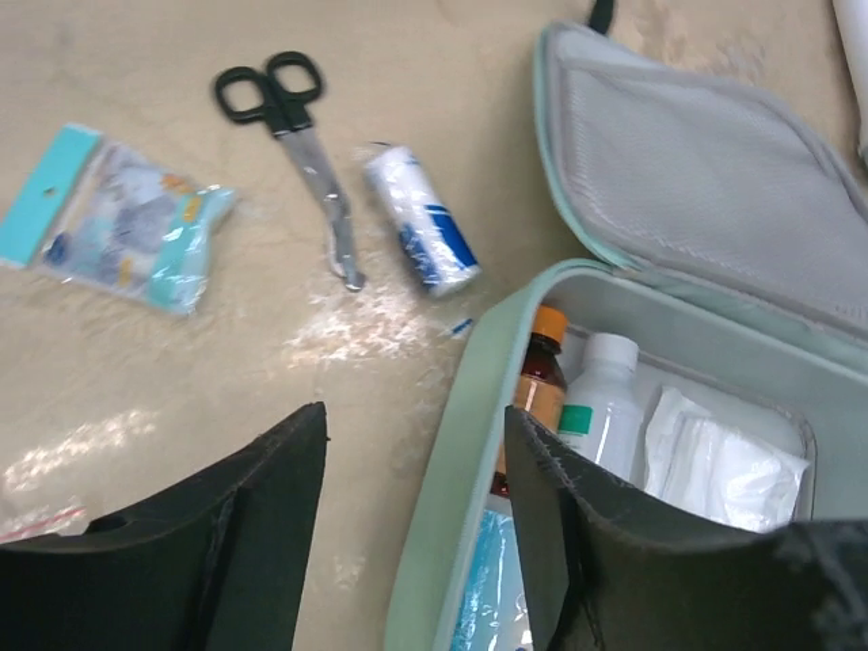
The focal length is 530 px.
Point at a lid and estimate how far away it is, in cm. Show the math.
Position in the image: (613, 349)
Edges: (586, 347), (638, 354)
Size in pixels = √((638 - 586)² + (354 - 347)²) = 52 px
Real size ≈ 2.9 cm
Distance = focal length · real size / size in pixels = 530 · 2.9 / 52 = 29.6 cm
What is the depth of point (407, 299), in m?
0.302
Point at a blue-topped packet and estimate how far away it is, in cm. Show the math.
Position in the image: (101, 217)
Edges: (24, 188), (208, 249)
Size in pixels = √((208 - 24)² + (249 - 188)²) = 194 px
Real size ≈ 9.6 cm
Distance = focal length · real size / size in pixels = 530 · 9.6 / 194 = 26.2 cm
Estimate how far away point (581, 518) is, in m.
0.075
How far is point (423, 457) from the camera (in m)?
0.289
